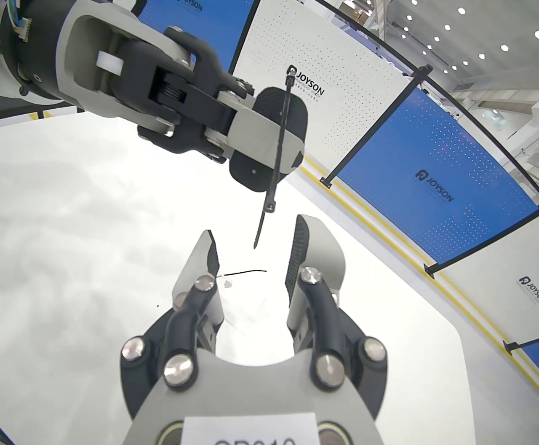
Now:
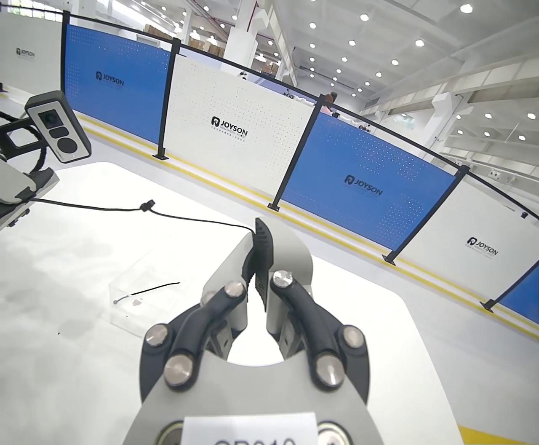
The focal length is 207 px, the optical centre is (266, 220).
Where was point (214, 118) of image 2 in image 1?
[291, 66]
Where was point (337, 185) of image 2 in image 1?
[406, 177]
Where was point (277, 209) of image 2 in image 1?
[329, 185]
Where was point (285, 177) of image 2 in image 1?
[350, 153]
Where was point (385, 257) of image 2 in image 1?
[426, 267]
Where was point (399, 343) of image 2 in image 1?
[455, 384]
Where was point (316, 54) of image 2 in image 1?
[416, 13]
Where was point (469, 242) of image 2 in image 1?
[521, 281]
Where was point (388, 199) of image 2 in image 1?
[456, 209]
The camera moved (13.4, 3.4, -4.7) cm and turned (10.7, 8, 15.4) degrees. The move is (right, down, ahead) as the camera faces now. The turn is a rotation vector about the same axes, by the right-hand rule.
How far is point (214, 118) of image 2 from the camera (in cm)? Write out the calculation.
Match in image 1: (291, 66)
Lens distortion: too large to triangulate
Depth ~ 173.1 cm
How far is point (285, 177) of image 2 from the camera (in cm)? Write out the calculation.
Match in image 1: (350, 153)
Lens distortion: small
Without the rotation = (350, 153) rotated by (-10.7, -8, -15.4) degrees = (301, 181)
Parallax in x = 301 - 285 = 16 px
Pixels from centre = 301 - 266 = 35 px
Depth = (focal length * move right - pixels from centre * move ahead) / parallax = (207 * 13.4 - 35 * (-4.7)) / 16 = (2773.8 - (-164.5)) / 16 = 2938.3 / 16 = 183.6 cm
